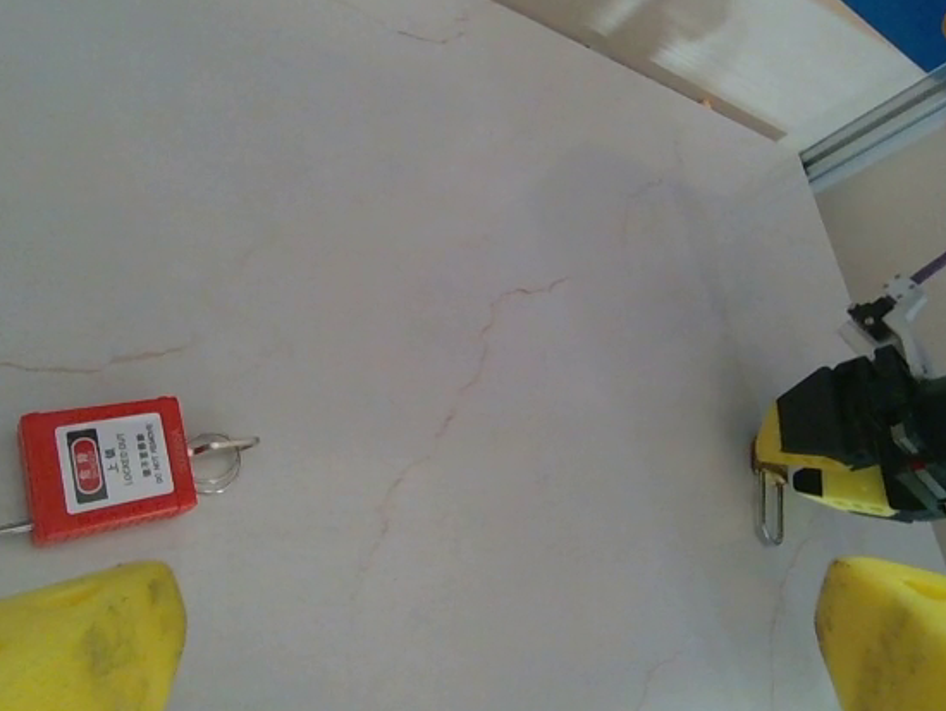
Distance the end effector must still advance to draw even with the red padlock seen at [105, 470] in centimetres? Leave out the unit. 10.1
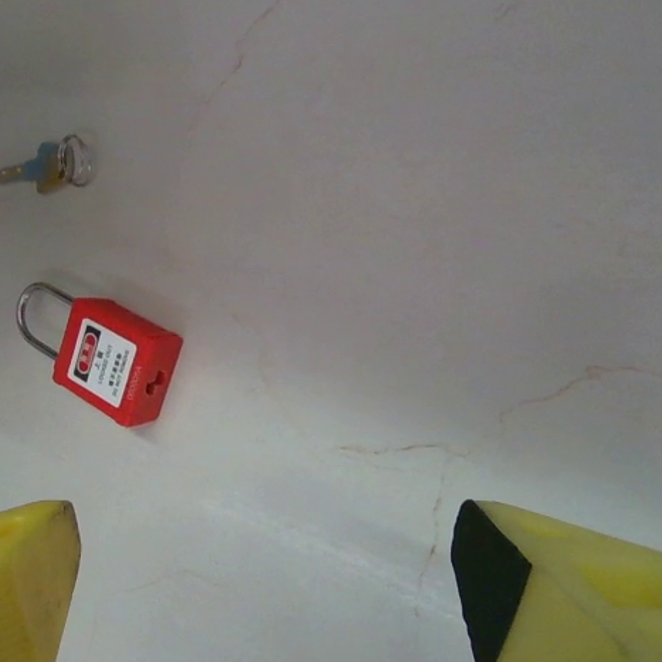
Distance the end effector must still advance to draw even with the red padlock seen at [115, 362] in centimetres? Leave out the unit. 12.1
